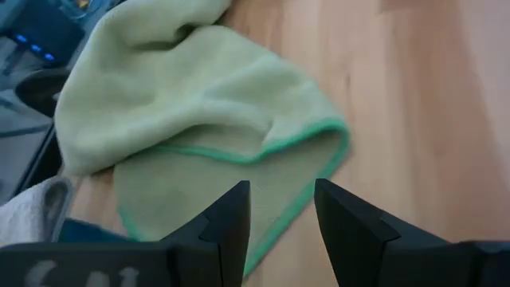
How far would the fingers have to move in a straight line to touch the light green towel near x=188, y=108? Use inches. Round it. 4
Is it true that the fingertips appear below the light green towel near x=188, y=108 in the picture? yes
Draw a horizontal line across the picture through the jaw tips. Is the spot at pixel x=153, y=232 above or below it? below
